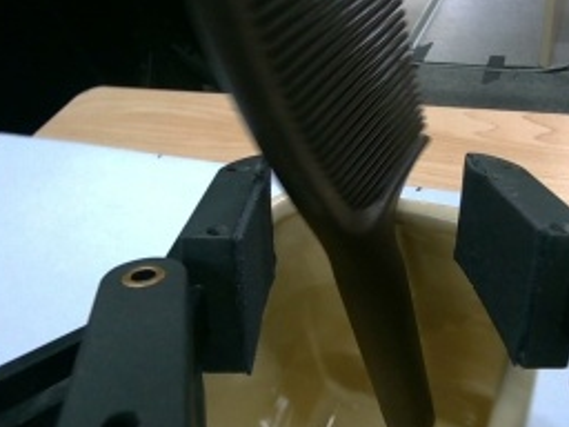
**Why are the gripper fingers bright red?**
They're black, not red.

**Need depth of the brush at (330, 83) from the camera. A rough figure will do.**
3 in

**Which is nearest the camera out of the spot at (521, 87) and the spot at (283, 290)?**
The spot at (283, 290)

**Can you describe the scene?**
A dark comb with a long handle stands between two black gripper fingers, its handle pointing down into a cream container. The container sits on a white surface on a wood-grain table. Behind the table is a grey area with some dark tape, and the upper left is very dark.

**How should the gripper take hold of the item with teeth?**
By its handle, gently, avoiding the teeth.

